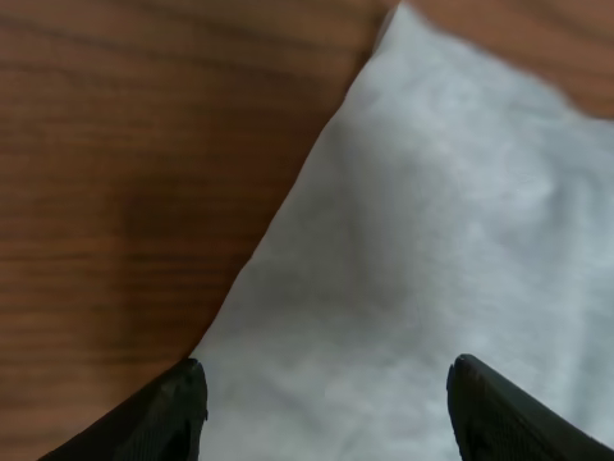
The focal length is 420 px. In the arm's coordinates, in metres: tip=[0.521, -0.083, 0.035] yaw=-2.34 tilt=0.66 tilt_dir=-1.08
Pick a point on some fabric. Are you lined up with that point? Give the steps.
Fabric: pixel (488, 232)
Where the gripper would land if it went straight down: (295, 354)
Offset right in the image ~ 0.073 m
Offset up in the image ~ 0.043 m
Image right, in the arm's axes = (cos(yaw), sin(yaw)) = (cos(-2.34), sin(-2.34)) = (-0.696, -0.718)
Image up, in the arm's axes = (-sin(yaw), cos(yaw)) = (0.718, -0.696)
Move = offset right * image right + offset up * image up = 0.073 * (-0.696, -0.718) + 0.043 * (0.718, -0.696) = (-0.020, -0.082) m
Goal = tip + move = (0.521, -0.083) + (-0.020, -0.082) = (0.501, -0.165) m
Length of the move = sqrt((-0.020)**2 + (-0.082)**2) = 0.084 m
Lined up (within 0.02 m)? 0.084 >= 0.02, so no
